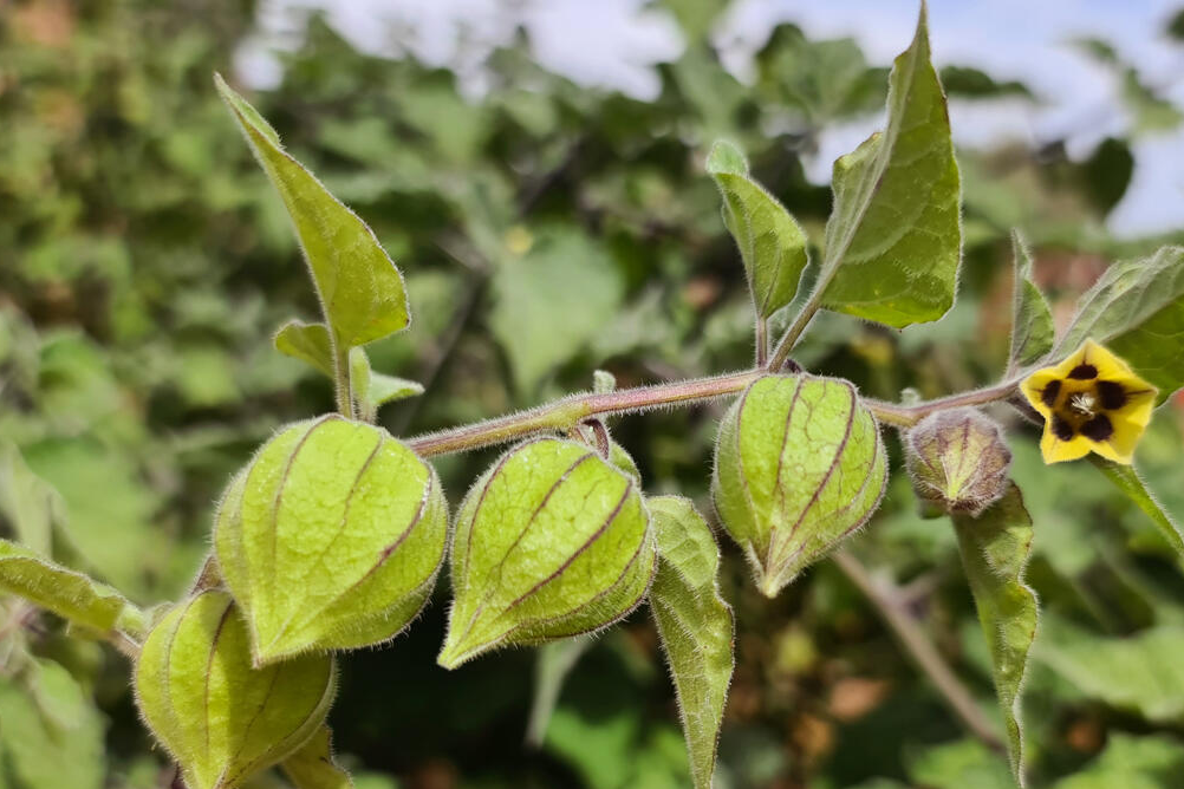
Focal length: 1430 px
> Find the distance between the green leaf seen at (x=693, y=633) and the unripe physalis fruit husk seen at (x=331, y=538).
5.1 centimetres
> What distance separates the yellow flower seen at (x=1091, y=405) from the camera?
20.7 centimetres
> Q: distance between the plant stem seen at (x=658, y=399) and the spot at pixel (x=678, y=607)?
3.0 centimetres
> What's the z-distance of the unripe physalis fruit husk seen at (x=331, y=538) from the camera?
18.5 centimetres
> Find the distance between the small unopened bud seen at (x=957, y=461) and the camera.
20.5 centimetres
